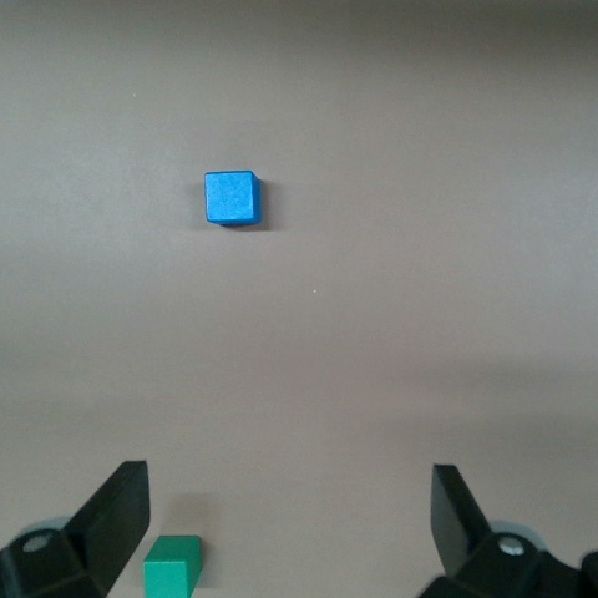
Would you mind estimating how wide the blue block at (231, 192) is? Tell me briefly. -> Something like 5.4 cm.
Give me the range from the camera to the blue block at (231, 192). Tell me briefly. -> 48.3 cm or so.
